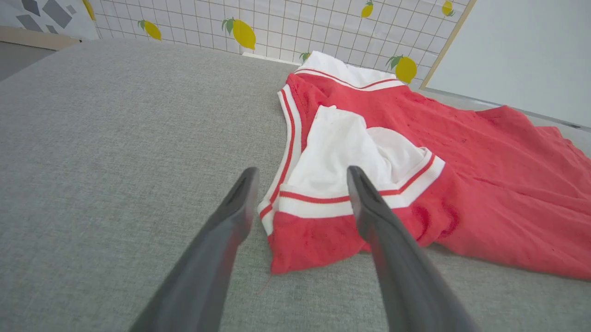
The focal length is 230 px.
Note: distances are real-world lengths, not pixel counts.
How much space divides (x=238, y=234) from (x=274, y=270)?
0.066 meters

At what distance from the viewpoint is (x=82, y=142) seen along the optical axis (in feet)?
0.596

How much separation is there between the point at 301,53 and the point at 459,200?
76.9 cm

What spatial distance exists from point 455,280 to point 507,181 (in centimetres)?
13.6

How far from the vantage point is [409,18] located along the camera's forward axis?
693 mm

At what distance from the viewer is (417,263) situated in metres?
0.062

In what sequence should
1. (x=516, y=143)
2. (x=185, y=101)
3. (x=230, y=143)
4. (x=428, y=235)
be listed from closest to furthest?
(x=428, y=235) → (x=230, y=143) → (x=185, y=101) → (x=516, y=143)

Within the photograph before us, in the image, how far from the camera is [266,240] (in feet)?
0.490

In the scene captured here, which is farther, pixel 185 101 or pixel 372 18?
pixel 372 18

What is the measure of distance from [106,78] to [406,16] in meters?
0.799

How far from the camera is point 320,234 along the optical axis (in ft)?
0.485

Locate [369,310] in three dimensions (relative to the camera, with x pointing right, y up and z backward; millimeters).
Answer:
(45, -91, -131)

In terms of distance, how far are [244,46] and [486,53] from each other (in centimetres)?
97.3

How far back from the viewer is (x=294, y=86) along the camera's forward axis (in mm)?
253

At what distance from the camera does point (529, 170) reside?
235 millimetres

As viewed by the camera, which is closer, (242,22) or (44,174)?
(44,174)

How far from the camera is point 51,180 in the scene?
15.4 centimetres

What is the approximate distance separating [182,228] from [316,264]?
0.293 ft

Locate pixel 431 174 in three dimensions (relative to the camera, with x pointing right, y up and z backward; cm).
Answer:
(11.2, -1.4, -18.1)

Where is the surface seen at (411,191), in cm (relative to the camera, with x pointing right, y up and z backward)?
(9.3, -2.7, -17.5)

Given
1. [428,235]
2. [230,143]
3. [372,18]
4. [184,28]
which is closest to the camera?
[428,235]

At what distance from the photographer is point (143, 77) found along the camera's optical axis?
26.2 centimetres

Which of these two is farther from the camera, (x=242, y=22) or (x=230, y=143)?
(x=242, y=22)
